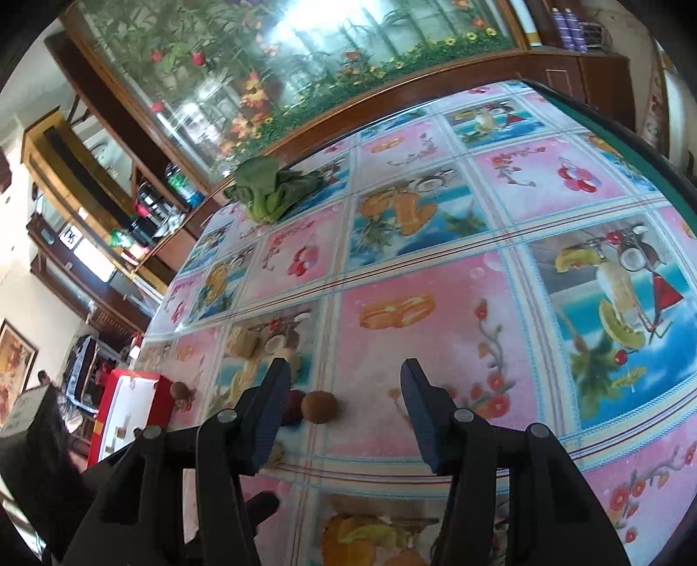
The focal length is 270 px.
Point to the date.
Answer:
(293, 407)

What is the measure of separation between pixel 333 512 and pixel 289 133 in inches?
51.82

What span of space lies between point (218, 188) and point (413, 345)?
4.806ft

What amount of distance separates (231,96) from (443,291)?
136.6 cm

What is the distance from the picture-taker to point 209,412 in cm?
21.8

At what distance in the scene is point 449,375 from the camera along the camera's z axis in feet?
0.449

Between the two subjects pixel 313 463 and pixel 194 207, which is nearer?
pixel 313 463

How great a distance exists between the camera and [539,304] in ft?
0.421

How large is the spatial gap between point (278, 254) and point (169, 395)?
22.7 centimetres

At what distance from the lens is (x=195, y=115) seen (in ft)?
3.295

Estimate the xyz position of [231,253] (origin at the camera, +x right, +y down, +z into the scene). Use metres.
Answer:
(-0.193, -0.070, 0.422)

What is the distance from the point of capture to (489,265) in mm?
162

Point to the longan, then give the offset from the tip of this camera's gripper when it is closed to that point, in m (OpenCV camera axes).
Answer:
(320, 406), offset (-0.015, 0.029, 0.018)

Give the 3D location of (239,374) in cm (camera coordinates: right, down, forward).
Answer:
(-9.9, 7.5, 22.9)

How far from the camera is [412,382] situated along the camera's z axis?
0.097 m

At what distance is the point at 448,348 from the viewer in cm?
14.6

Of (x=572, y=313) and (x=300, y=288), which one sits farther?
(x=300, y=288)

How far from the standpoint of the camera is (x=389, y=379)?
15.5 cm

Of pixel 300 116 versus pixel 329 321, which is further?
pixel 300 116
